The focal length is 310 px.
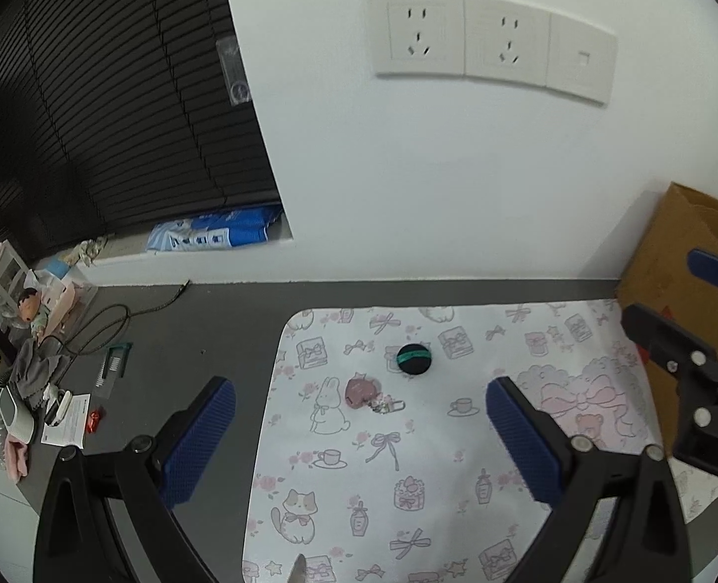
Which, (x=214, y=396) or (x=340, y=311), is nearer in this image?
(x=214, y=396)

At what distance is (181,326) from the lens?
0.441 metres

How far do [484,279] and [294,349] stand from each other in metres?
0.292

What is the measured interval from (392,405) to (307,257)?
0.765 ft

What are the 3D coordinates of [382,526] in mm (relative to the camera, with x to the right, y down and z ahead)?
(24, 239, 242)

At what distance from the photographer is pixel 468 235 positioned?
1.228 feet

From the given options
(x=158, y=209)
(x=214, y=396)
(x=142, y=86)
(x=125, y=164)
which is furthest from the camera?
(x=158, y=209)

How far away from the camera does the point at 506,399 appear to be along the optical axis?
93mm

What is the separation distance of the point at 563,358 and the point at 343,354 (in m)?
0.294

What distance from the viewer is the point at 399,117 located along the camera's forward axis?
266mm

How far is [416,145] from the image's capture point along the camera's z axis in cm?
28.8

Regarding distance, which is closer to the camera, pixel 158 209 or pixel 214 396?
pixel 214 396

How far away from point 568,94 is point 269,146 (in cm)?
32.8

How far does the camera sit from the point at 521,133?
257 mm

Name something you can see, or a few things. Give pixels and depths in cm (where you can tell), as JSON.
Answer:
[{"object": "patterned mat", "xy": [403, 484], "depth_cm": 27.0}, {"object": "green band", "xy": [414, 358]}, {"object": "brown cardboard box", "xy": [677, 280]}, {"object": "figurine", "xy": [31, 310]}, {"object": "small pink keychain charm", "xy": [361, 393], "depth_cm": 32.5}]

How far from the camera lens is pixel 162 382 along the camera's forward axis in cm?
37.6

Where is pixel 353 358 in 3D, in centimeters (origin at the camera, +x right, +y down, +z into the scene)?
(-0.7, 8.4, 37.6)

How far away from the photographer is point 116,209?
42.0cm
